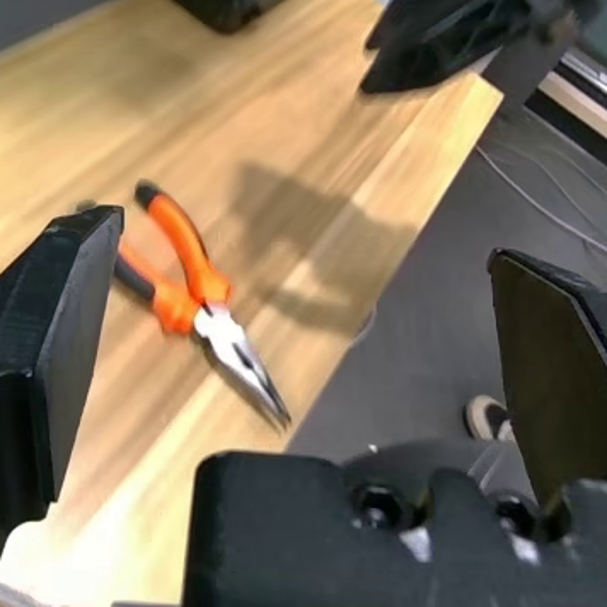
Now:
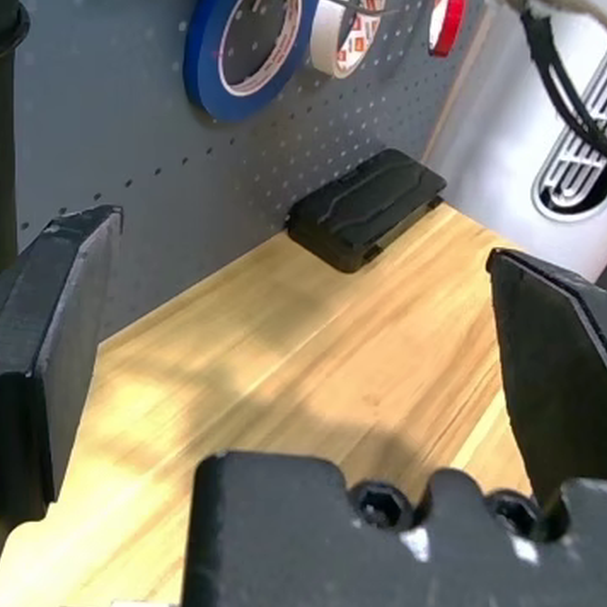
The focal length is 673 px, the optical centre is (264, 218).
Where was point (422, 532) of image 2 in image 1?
on the gripper
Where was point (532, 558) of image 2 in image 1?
on the gripper
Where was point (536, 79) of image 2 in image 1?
out of view
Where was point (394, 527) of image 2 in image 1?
on the gripper
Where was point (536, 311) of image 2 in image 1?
on the gripper
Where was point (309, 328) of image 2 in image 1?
[177, 90]
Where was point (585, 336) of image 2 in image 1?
on the gripper
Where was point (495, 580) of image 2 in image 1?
on the gripper
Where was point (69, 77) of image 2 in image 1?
out of view
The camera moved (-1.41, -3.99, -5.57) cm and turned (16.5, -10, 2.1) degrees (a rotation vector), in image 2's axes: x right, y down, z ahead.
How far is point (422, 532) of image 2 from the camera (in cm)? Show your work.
Match in image 1: it moves with the camera, so can't triangulate
Estimated depth ≈ 5.9 cm
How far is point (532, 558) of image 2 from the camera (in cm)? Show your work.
Match in image 1: it moves with the camera, so can't triangulate
Estimated depth ≈ 5.9 cm
